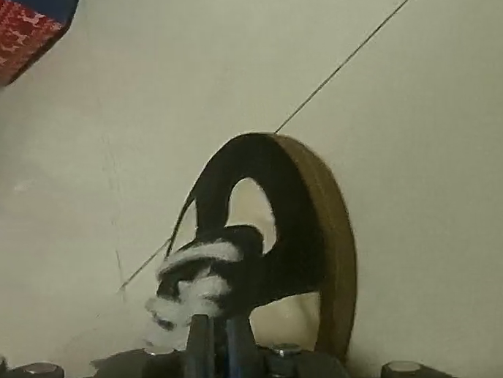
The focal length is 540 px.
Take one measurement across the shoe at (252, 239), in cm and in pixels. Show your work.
Physical span ≈ 9.3 cm
Endpoints: (174, 230), (355, 253)
Span in pixels = √((355 - 174)² + (253 - 230)²) = 182 px
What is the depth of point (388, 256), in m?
0.236
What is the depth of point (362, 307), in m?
0.237
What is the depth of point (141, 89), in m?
0.474
